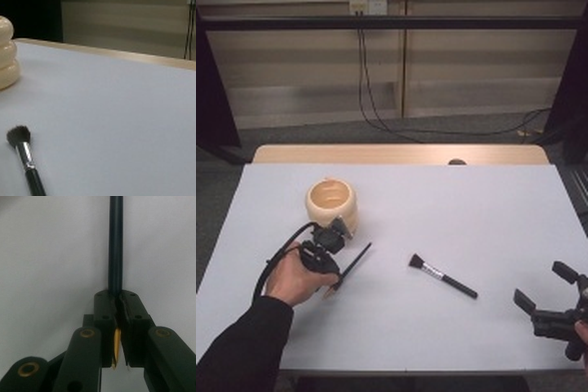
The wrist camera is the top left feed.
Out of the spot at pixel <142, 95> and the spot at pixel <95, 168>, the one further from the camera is the spot at pixel <142, 95>.
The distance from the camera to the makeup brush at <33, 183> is 23.8 cm.
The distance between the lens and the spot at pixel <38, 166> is 27.3 cm.
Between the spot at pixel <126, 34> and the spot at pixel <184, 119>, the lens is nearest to the spot at pixel <184, 119>.
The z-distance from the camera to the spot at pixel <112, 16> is 166.4 cm.
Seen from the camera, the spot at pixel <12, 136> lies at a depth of 30.1 cm.
